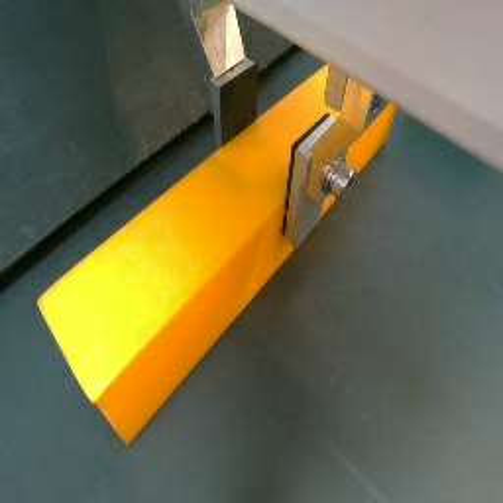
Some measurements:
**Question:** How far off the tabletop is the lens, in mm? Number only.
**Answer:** 123

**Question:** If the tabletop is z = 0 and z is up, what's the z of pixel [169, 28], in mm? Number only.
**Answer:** 43

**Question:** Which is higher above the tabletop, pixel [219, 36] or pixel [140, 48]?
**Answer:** pixel [219, 36]

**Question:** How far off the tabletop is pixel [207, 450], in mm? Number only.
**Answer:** 0

